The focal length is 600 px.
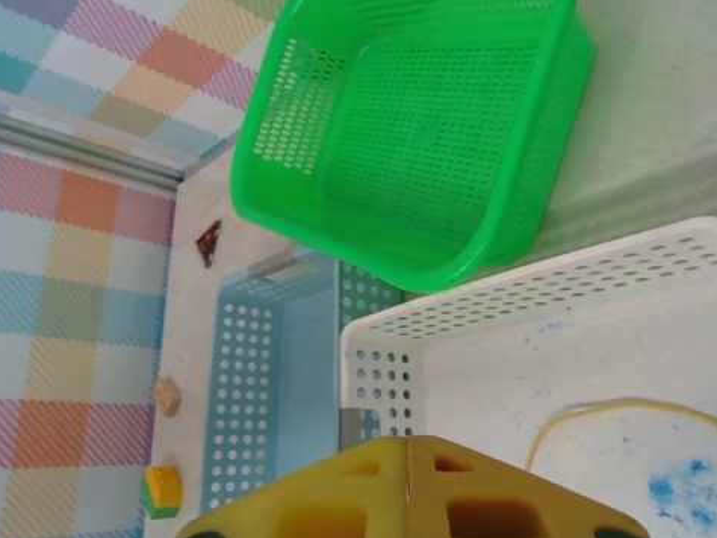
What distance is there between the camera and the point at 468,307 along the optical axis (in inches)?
16.46

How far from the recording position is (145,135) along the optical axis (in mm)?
933

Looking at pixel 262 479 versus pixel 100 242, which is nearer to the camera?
pixel 262 479

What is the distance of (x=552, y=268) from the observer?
1.114 ft

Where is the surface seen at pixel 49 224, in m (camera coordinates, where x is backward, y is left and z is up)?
(-0.915, 0.461, 0.068)

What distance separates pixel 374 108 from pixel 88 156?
0.55 metres

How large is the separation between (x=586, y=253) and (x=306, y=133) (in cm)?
41.5

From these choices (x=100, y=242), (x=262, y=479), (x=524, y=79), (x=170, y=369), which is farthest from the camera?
(x=100, y=242)

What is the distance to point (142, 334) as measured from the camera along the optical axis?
970 millimetres

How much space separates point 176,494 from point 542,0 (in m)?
0.70

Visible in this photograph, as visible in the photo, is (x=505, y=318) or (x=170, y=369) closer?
(x=505, y=318)

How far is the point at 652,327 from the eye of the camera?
365 millimetres

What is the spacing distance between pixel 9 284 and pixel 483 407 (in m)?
0.71

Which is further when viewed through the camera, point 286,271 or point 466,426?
point 286,271

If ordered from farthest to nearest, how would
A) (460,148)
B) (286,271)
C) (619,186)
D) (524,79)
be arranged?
(286,271)
(460,148)
(524,79)
(619,186)

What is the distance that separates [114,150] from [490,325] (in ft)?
2.48

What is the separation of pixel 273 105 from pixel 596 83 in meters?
0.35

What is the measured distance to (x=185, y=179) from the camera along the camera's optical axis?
1.03m

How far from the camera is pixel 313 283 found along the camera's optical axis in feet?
2.00

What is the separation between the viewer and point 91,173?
0.97 meters

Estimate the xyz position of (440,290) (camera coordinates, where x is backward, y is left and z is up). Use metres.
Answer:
(-0.396, -0.055, -0.014)

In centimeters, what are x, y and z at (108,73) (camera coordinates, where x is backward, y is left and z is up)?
(-78.3, 32.5, 25.6)

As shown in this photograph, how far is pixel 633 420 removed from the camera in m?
0.36
